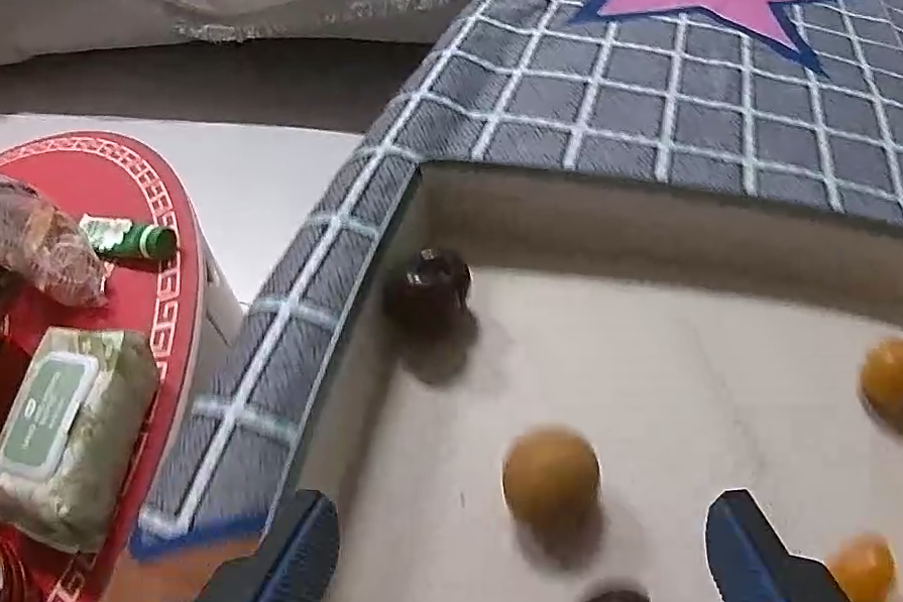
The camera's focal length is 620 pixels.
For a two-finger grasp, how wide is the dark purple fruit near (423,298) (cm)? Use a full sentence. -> Measured across, the dark purple fruit near (423,298) comes to 3.0 cm.
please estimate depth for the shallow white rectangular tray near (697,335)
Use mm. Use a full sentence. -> The estimated depth of the shallow white rectangular tray near (697,335) from the camera is 205 mm.
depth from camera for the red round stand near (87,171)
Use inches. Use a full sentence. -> Along the camera's viewing axis, the red round stand near (87,171) is 22.8 in out.
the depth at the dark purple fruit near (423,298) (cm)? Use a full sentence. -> The estimated depth of the dark purple fruit near (423,298) from the camera is 19.3 cm.
